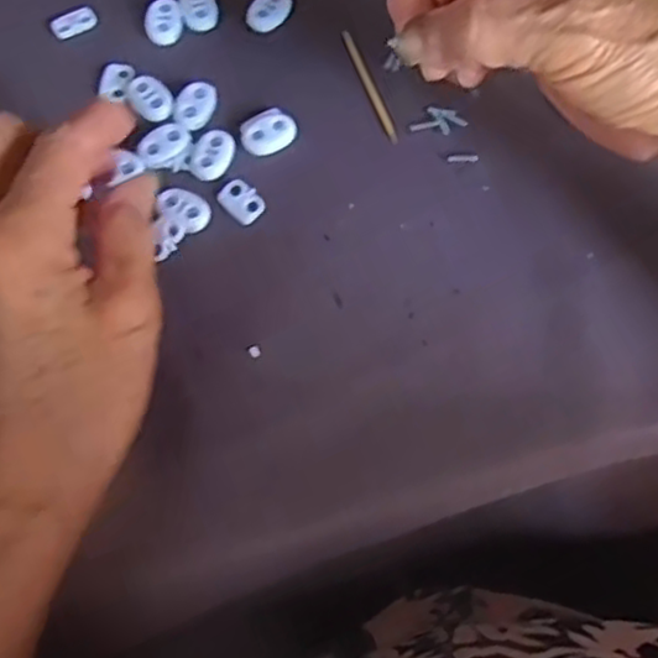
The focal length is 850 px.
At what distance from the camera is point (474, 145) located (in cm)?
35.2

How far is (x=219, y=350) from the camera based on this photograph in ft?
1.037

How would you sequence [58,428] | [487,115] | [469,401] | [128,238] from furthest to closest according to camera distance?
[487,115] > [469,401] > [128,238] > [58,428]

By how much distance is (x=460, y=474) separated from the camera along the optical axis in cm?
31.0

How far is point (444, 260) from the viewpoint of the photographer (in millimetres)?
335

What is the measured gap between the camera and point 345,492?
30.5 cm

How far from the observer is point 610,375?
12.45 inches

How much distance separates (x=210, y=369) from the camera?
1.024 ft

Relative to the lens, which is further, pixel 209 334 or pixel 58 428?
pixel 209 334

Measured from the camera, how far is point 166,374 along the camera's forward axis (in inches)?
12.12

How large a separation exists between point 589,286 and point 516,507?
0.106m

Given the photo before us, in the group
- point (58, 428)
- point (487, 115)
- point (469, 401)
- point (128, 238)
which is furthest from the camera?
point (487, 115)

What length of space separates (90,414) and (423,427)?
0.123 m

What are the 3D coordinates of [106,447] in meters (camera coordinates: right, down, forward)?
(-0.067, 0.035, 0.254)

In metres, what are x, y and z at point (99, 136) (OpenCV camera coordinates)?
(-0.074, -0.062, 0.269)

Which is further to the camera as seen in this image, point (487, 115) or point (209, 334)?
point (487, 115)

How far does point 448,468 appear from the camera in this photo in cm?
31.0

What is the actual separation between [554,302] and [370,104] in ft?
0.377

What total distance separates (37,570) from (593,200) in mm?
245

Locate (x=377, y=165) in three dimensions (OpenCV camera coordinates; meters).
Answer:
(0.020, -0.068, 0.349)

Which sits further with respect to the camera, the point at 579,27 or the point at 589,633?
the point at 589,633

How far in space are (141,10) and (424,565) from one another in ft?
0.898
